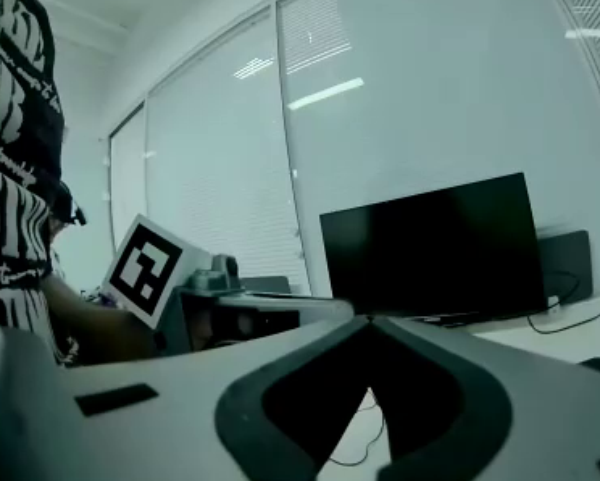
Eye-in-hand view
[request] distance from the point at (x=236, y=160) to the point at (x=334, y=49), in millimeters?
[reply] 685 mm.
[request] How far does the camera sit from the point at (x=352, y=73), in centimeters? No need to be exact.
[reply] 81 cm.
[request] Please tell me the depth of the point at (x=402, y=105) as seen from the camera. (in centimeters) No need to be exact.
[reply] 72 cm.
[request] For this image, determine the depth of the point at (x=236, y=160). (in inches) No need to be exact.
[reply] 46 in.
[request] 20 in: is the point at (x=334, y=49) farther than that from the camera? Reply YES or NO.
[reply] YES.
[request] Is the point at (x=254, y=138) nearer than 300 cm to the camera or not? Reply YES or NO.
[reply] YES.
